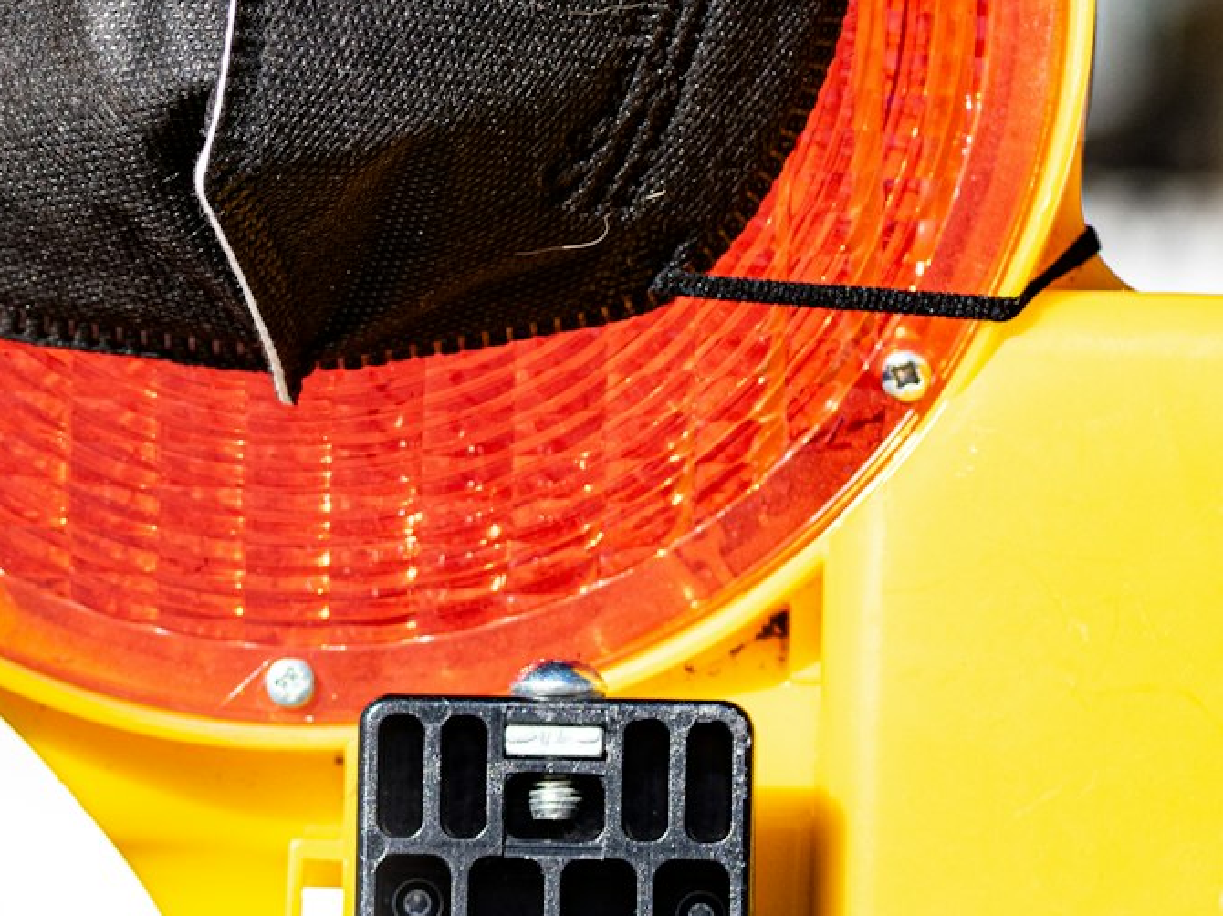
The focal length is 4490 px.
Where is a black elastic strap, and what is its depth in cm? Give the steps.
Pixel: (869, 289)
Opposite edges: (654, 296), (1096, 249)
Size in the image = sqrt((1096 - 654)**2 + (296 - 249)**2) = 444 px
Actual size ~ 5.9 cm
Depth = focal length * actual size / size in the image = 4490 * 5.9 / 444 = 59.7 cm
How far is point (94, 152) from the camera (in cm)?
57.2
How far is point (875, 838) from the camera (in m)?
0.581
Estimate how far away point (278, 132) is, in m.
0.559
